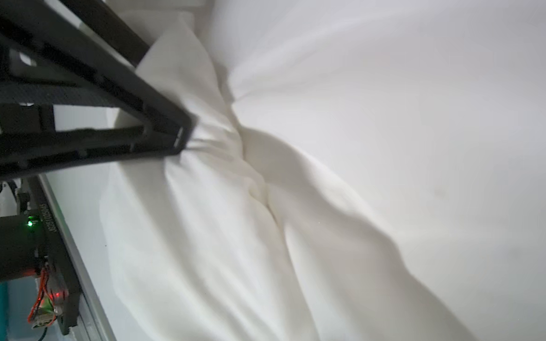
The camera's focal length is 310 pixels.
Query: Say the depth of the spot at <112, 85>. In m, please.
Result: 0.105 meters
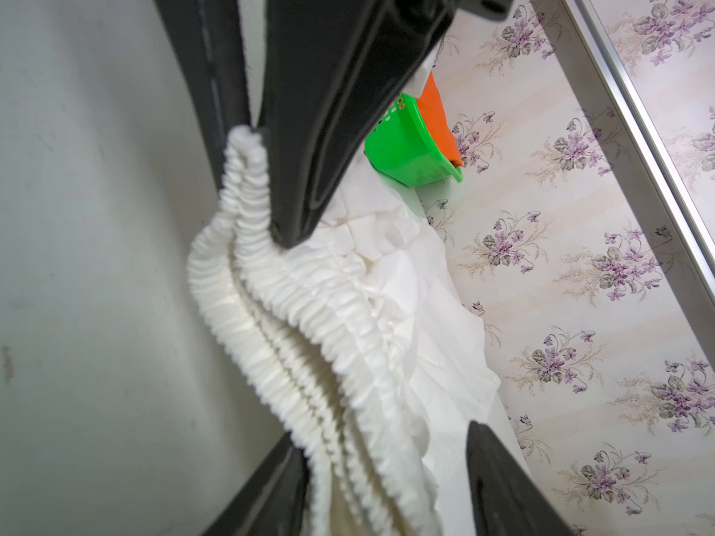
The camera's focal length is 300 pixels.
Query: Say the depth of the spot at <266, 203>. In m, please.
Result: 0.080 meters
